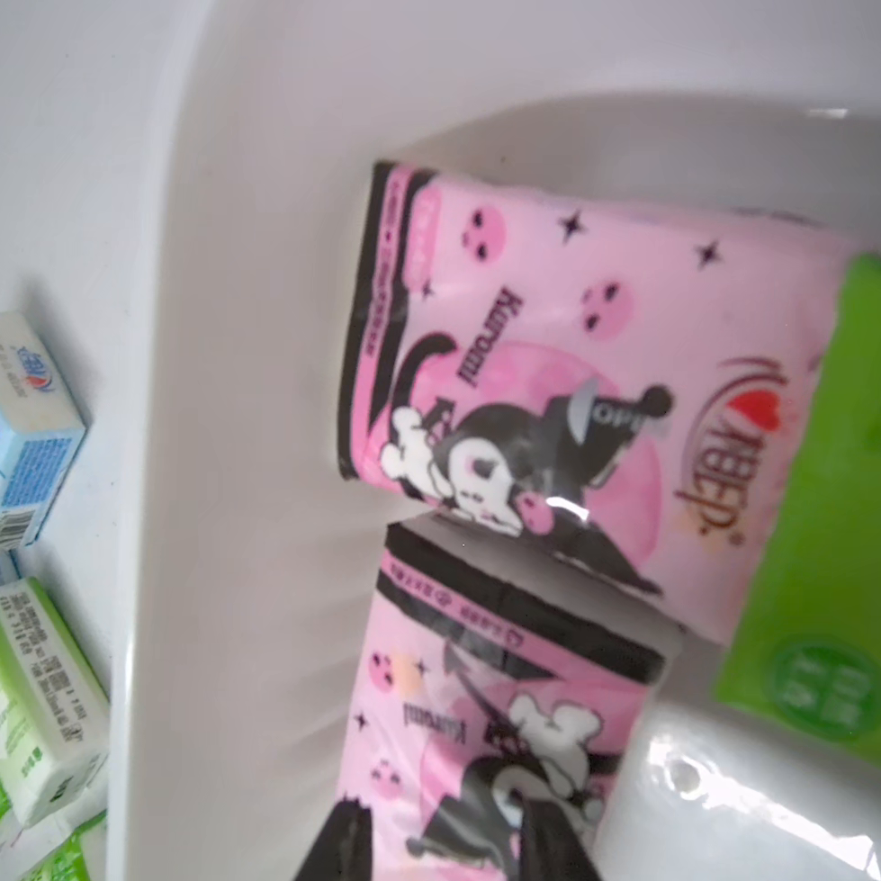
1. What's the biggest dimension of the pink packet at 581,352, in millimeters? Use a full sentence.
Measured along its longest side, the pink packet at 581,352 is about 66 mm.
